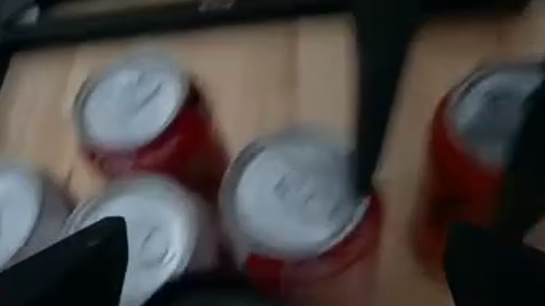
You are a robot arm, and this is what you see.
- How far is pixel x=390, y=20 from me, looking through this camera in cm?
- 14 centimeters
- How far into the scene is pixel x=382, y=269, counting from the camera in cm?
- 29 centimeters
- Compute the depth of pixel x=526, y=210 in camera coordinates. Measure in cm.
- 15 centimeters
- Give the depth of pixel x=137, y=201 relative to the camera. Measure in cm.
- 20 centimeters
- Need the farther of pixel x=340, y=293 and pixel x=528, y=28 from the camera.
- pixel x=528, y=28
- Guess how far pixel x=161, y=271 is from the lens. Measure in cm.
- 19 centimeters
